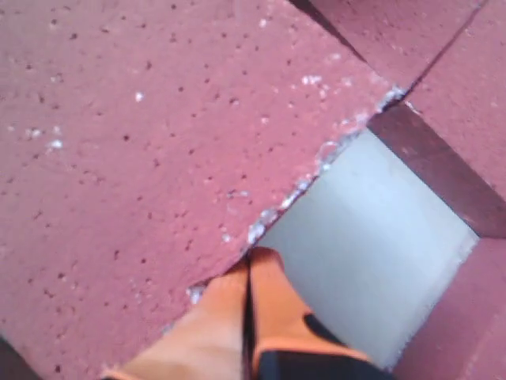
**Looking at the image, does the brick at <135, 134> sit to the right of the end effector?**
No

